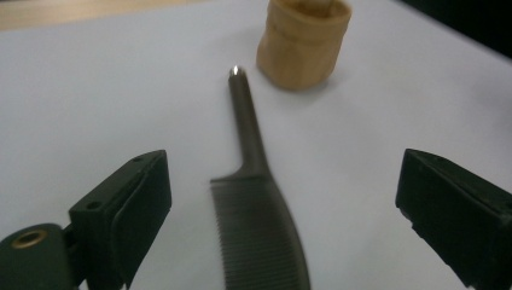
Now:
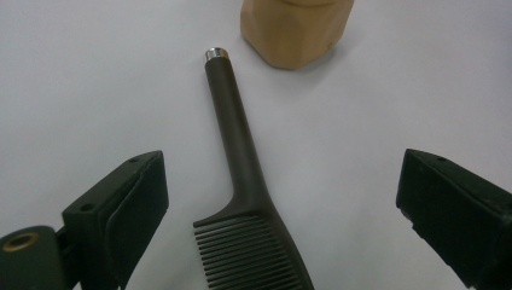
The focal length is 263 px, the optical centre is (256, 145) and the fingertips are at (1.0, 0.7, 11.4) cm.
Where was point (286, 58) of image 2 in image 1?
[289, 82]
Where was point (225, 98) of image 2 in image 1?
[241, 101]
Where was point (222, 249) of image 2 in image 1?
[231, 202]
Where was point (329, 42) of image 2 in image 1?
[322, 73]
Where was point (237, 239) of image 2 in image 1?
[243, 196]
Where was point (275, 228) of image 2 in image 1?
[274, 193]
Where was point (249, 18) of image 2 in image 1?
[263, 50]
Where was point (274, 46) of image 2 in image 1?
[281, 70]
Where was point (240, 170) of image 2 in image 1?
[250, 148]
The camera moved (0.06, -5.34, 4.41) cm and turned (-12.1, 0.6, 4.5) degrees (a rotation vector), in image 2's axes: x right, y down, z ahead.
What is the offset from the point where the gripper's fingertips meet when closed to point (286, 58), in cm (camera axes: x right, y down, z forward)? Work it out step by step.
Same point in image 1: (289, 82)
Lens distortion: small
With the camera's turn undone = (289, 82) rotated by (12.1, -0.6, -4.5) degrees = (281, 17)
Parallax in y = 17 − 58 = -41 px
Pixels from centre = 17 − 145 = -128 px
Depth = (focal length × move down − pixels from centre × move ahead) / parallax = (263 × (-5.34) − (-128) × 4.41) / (-41) = (-1404.42 − (-564.48)) / (-41) = -839.94 / (-41) = 20.5 cm
Right of the camera = (x − centre x) × depth / focal length = (286 − 256) × 20.5 / 263 = 2.3 cm
Down from the camera = (y − centre y) × depth / focal length = (58 − 145) × 20.5 / 263 = -6.8 cm
From the fingertips = (right, down, depth) − fingertips = (2.3, -6.8, 20.5) − (1.0, 0.7, 11.4) = (1.3, -7.5, 9.1) cm
Between the fingers? no
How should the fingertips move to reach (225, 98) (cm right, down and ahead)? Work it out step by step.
Same point in image 1: (241, 101)
Lens distortion: small
With the camera's turn undone = (241, 101) rotated by (12.1, -0.6, -4.5) degrees = (231, 42)
Parallax in y = 42 − 98 = -56 px
Pixels from centre = 42 − 145 = -103 px
Depth = (focal length × move down − pixels from centre × move ahead) / parallax = (263 × (-5.34) − (-103) × 4.41) / (-56) = (-1404.42 − (-454.23)) / (-56) = -950.19 / (-56) = 17.0 cm
Right of the camera = (x − centre x) × depth / focal length = (225 − 256) × 17.0 / 263 = -2.0 cm
Down from the camera = (y − centre y) × depth / focal length = (98 − 145) × 17.0 / 263 = -3.0 cm
From the fingertips = (right, down, depth) − fingertips = (-2.0, -3.0, 17.0) − (1.0, 0.7, 11.4) = (-3.0, -3.7, 5.6) cm
Between the fingers? no
